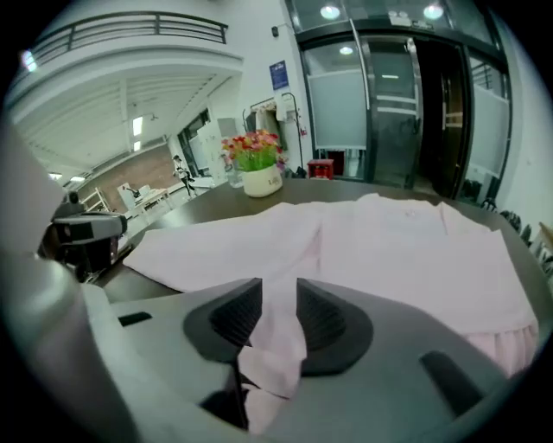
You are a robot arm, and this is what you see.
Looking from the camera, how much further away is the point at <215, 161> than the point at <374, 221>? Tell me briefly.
by 2.52 m
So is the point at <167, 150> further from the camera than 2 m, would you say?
Yes
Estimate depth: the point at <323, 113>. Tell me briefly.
Somewhere near 1.75 m.
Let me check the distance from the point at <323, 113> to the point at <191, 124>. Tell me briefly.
Close to 4.70 m.
